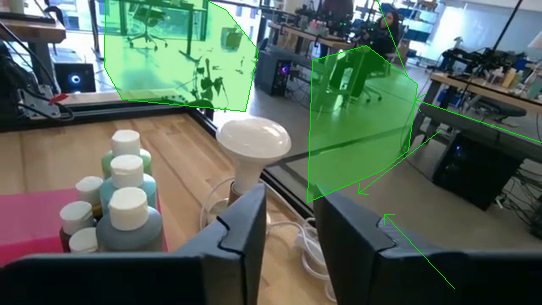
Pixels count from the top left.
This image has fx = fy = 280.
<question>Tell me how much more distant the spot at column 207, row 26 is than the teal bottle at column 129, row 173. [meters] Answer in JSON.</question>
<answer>{"answer_m": 4.51}</answer>
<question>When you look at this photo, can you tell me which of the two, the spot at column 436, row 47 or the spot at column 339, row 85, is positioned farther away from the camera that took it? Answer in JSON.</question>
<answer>{"answer": "spot at column 436, row 47"}</answer>
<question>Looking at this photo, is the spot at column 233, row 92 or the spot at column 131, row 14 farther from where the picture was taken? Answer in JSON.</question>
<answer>{"answer": "spot at column 131, row 14"}</answer>
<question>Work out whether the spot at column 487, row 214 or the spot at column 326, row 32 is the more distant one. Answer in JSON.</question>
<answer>{"answer": "spot at column 326, row 32"}</answer>
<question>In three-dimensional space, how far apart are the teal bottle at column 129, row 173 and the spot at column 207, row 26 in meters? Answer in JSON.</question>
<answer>{"answer_m": 5.09}</answer>
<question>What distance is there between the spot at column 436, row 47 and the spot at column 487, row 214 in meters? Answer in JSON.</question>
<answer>{"answer_m": 3.46}</answer>
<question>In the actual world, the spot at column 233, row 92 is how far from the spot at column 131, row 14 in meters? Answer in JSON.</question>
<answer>{"answer_m": 2.39}</answer>
